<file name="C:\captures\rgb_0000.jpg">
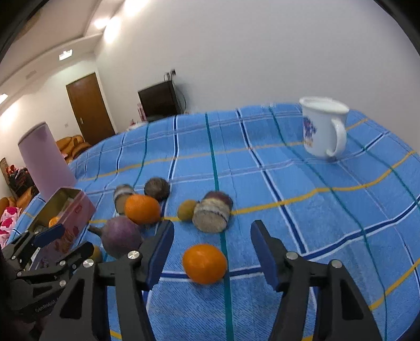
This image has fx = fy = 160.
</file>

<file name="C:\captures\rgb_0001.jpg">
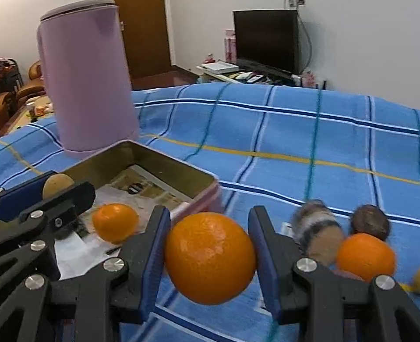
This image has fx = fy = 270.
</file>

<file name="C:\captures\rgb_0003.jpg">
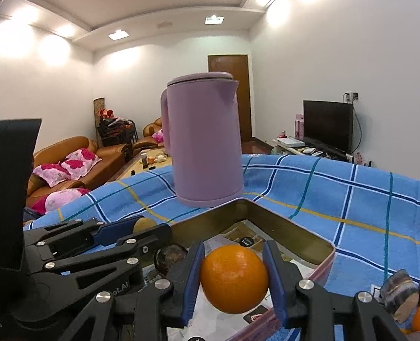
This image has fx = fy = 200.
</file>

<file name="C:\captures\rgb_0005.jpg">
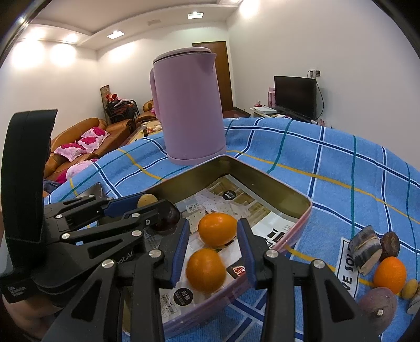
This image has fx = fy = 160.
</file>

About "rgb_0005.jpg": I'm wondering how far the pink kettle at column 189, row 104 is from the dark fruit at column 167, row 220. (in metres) I get 0.198 m.
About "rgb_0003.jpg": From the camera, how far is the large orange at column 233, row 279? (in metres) Its depth is about 0.083 m.
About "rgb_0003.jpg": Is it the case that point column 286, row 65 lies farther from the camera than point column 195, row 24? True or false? false
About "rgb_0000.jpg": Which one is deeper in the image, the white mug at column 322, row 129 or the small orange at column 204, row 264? The white mug lies farther out.
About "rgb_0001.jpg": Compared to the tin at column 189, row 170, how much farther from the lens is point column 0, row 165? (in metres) Just about 0.084 m.
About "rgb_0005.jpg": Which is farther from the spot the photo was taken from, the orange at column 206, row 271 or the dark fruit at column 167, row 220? The dark fruit, it's more distant.
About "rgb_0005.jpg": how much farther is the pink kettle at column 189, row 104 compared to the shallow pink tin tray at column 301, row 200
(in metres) Depth difference is 0.113 m.
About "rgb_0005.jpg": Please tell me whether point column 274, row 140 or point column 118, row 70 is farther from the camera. Point column 118, row 70 is further away.
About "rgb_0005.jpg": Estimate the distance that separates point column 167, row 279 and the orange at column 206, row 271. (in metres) roughly 0.057 m
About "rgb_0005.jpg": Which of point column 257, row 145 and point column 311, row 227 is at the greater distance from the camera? My answer is point column 257, row 145.
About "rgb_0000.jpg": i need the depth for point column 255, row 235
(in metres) About 0.100 m.
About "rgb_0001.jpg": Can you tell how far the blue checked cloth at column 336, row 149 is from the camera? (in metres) The depth is 0.324 m.
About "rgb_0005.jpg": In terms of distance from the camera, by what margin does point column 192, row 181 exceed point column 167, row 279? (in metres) It's 0.164 m deeper.
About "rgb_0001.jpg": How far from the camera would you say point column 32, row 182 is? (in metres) Its depth is about 0.147 m.
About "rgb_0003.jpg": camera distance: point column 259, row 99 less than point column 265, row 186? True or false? false
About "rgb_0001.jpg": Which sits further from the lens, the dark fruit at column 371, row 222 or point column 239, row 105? Point column 239, row 105 is deeper.
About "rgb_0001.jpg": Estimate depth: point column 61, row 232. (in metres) The camera is 0.240 m from point column 61, row 232.
